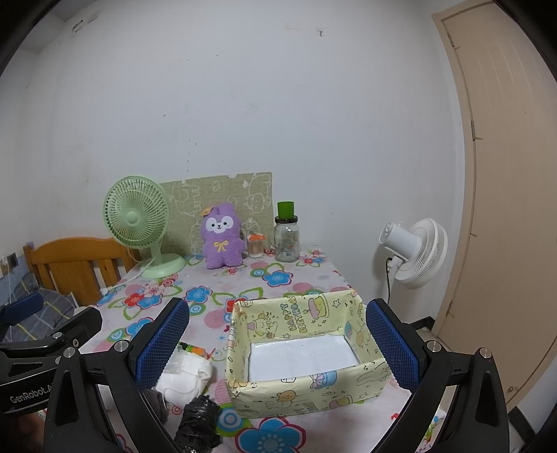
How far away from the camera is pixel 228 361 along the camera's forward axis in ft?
0.673

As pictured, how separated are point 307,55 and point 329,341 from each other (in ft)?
3.031

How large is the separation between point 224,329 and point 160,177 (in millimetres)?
596

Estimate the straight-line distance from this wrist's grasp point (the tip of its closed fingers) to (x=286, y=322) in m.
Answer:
0.220

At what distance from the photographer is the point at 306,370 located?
27.8 centimetres

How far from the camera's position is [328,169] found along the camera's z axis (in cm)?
75.3

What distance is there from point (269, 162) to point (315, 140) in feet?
0.621

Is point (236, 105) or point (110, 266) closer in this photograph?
point (236, 105)

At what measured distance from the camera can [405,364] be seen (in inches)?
2.43

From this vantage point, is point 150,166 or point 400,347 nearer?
point 400,347

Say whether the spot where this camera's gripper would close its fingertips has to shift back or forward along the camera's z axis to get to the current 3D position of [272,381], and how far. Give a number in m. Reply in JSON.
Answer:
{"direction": "forward", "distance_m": 0.049}

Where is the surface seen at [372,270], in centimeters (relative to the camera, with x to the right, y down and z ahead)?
(44.0, 14.7, 91.3)

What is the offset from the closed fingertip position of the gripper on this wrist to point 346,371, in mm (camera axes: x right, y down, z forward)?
(70, 100, 52)

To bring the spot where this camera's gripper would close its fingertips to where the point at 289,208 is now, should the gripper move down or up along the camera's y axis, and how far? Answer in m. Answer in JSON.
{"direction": "up", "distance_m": 0.127}

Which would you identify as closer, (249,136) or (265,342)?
(265,342)

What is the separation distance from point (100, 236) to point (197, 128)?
0.616 m

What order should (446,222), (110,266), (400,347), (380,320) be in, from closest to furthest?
(400,347), (380,320), (110,266), (446,222)

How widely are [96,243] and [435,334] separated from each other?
197.6cm

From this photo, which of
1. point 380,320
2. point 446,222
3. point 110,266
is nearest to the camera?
point 380,320

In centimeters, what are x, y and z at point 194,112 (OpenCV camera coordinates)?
(-29.4, -45.1, 62.9)

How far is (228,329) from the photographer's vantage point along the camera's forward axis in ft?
1.276

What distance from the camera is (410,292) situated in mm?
1011

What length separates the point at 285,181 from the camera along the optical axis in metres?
0.750

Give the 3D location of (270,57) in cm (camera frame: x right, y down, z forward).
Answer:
(-2.4, -67.7, 59.0)

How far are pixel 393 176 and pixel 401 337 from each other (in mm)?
896

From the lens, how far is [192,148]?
26.41 inches

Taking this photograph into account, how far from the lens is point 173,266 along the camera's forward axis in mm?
644
